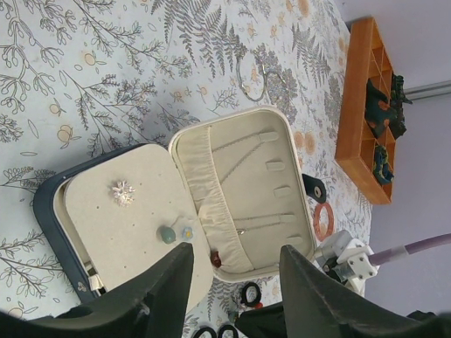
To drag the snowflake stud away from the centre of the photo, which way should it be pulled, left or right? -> Left
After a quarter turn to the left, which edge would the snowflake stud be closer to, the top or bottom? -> Bottom
